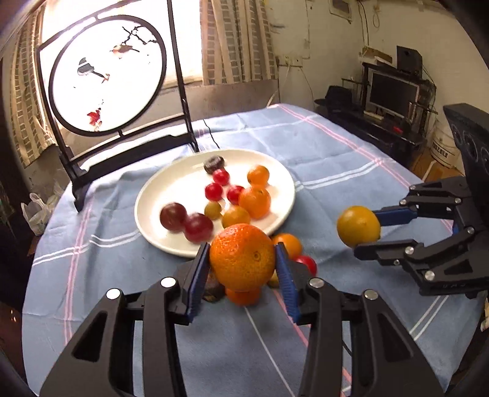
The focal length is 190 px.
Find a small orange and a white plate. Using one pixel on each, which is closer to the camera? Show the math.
Small orange: pixel (255, 199), depth ≈ 24.5 cm
White plate: pixel (182, 182), depth ≈ 35.1 cm
Comparison: 24.5 < 35.1
Closer to the camera: small orange
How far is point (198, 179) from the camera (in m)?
0.357
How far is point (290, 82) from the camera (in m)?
1.070
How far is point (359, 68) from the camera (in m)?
1.089
